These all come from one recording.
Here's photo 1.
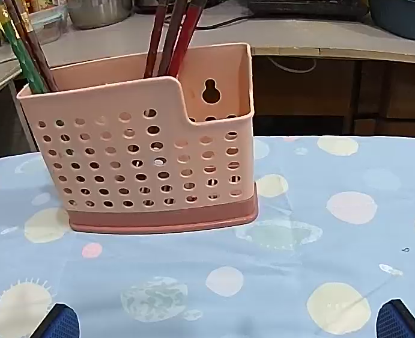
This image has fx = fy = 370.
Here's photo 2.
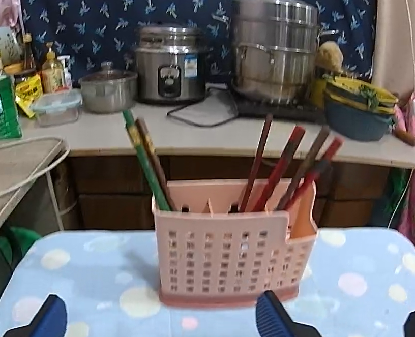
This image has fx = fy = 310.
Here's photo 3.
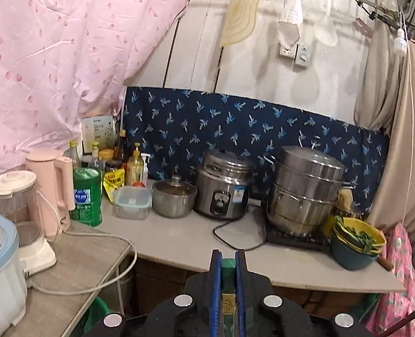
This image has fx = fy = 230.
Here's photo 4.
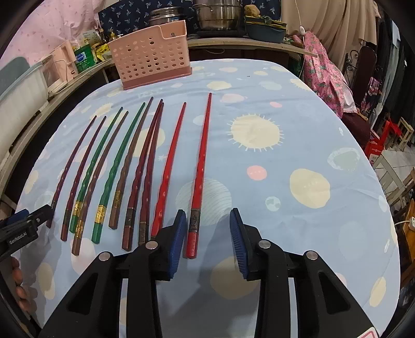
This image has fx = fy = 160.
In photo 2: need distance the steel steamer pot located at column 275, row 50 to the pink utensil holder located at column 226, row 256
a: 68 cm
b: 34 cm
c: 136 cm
a
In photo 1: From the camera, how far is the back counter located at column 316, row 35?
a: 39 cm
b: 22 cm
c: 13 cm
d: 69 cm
d
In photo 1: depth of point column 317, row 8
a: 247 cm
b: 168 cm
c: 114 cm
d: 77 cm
d
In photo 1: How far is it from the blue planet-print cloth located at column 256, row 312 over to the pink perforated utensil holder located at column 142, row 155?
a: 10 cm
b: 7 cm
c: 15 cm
c
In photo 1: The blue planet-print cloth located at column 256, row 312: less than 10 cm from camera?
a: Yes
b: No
b
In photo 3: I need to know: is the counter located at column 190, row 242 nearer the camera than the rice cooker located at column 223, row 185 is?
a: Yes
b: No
a
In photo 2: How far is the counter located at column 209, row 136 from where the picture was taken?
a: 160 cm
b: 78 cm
b
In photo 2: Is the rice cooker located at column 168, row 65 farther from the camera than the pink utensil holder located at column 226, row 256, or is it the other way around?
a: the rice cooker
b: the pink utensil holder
a
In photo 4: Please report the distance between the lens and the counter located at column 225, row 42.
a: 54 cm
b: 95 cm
a
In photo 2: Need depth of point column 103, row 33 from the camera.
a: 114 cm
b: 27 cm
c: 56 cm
a
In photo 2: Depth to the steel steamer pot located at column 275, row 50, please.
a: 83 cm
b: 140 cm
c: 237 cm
a
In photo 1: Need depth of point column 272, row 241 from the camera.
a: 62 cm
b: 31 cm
b
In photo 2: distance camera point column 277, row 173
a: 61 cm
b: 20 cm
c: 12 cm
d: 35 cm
d
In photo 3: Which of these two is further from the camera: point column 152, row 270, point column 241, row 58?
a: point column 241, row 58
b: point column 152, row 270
a
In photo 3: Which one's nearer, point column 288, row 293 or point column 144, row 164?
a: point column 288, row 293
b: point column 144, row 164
a
